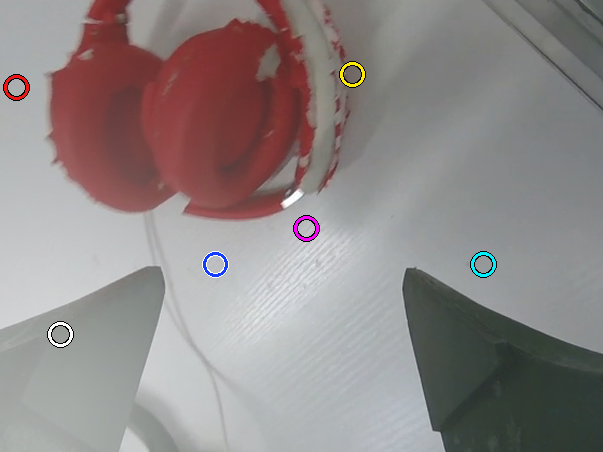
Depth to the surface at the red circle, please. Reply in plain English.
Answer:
Looks like 302 mm.
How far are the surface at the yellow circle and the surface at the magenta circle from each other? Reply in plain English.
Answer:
They're about 91 mm apart.
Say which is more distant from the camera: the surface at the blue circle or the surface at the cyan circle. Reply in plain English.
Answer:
The surface at the blue circle is further.
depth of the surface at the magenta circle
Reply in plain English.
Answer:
257 mm.
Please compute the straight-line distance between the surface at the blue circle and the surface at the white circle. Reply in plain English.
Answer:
approx 196 mm
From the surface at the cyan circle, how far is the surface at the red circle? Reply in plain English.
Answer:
My estimate is 337 mm.
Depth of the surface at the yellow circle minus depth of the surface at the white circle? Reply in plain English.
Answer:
Roughly 144 mm farther from the camera.
